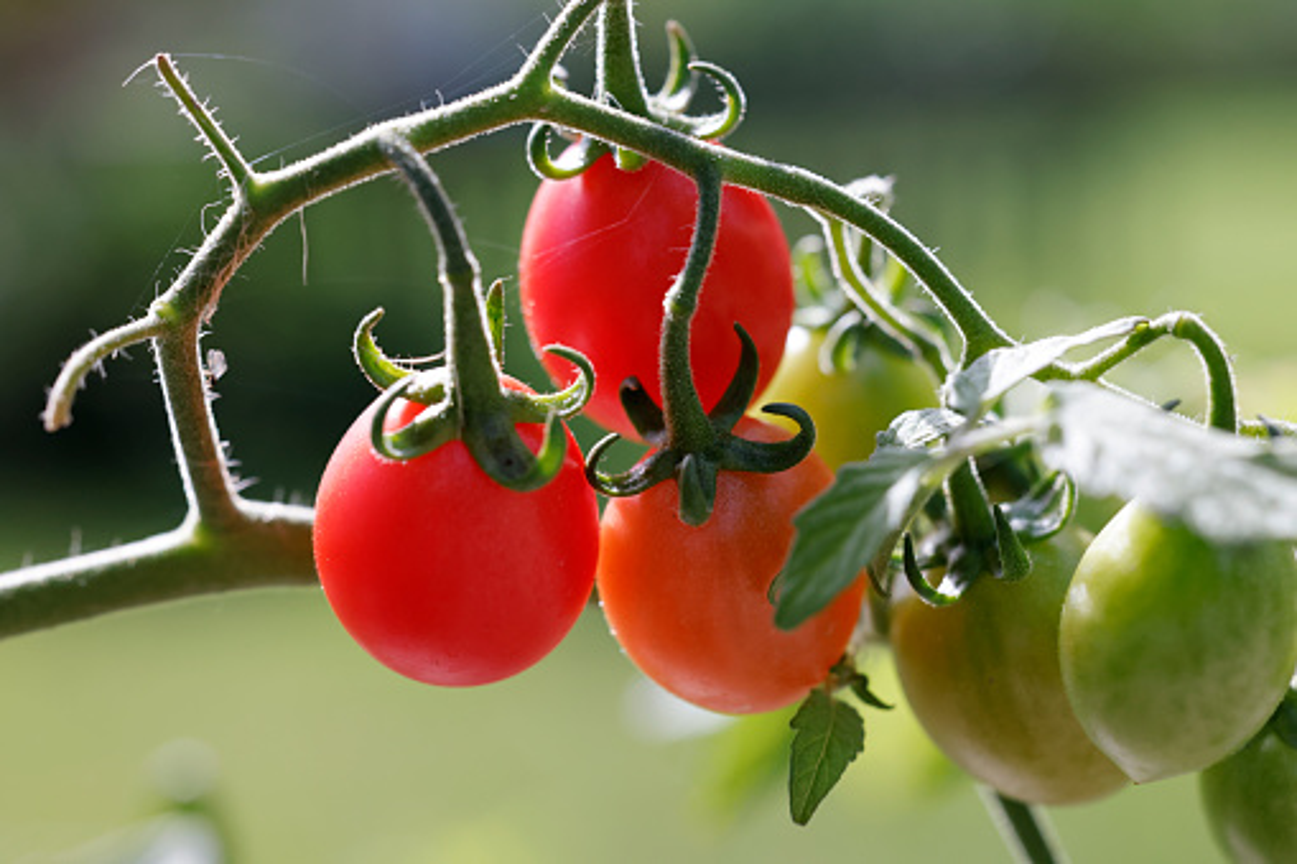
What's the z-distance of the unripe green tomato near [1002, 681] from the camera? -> 25.7 cm
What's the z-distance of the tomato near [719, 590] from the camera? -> 25.1 cm
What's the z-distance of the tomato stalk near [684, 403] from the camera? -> 24.5 cm
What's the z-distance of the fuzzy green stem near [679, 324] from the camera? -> 23.6 cm
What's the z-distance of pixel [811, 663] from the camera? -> 25.8 cm
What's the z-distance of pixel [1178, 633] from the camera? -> 21.9 cm
